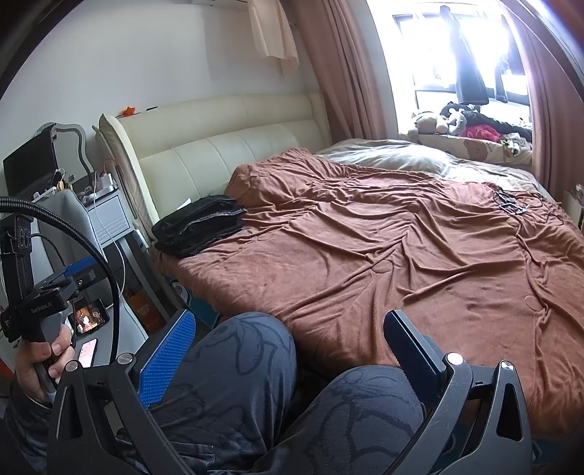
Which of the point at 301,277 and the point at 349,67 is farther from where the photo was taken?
the point at 349,67

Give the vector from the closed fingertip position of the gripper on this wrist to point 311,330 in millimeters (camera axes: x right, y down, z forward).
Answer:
(37, 89, 252)

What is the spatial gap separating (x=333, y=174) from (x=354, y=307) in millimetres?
941

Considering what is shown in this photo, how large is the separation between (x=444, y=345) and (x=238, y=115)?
1562 millimetres

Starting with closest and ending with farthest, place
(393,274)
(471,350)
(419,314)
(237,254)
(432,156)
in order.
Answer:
(471,350), (419,314), (393,274), (237,254), (432,156)

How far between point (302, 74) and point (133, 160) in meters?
1.611

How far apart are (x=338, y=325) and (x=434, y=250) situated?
1.059ft

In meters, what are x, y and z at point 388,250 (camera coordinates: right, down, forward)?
(0.240, -0.012, 0.537)

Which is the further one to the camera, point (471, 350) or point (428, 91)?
point (428, 91)

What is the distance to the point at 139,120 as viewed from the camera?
942mm

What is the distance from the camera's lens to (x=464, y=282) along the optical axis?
372 mm

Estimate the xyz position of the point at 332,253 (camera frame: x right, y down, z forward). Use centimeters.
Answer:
(10.8, -0.5, 57.6)

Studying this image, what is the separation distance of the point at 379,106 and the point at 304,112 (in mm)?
610

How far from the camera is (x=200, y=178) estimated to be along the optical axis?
1150 mm

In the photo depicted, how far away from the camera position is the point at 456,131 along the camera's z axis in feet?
3.953

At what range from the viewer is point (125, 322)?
1.763 feet

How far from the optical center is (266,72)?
1415mm

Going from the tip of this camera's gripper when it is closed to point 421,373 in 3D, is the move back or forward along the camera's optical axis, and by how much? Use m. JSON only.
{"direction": "back", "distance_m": 0.052}

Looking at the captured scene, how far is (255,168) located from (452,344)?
1.091 m

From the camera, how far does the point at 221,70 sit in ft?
3.875

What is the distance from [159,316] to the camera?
1017 mm

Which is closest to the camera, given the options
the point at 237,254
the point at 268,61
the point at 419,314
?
the point at 419,314

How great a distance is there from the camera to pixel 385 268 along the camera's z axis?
47.7 centimetres

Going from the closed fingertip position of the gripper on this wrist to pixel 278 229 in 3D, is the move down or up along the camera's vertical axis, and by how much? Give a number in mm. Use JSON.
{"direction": "up", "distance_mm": 120}

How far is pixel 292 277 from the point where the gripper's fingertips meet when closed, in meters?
0.391

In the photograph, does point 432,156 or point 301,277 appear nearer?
point 301,277

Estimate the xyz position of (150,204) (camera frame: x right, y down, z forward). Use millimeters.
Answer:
(-634, -235, 942)
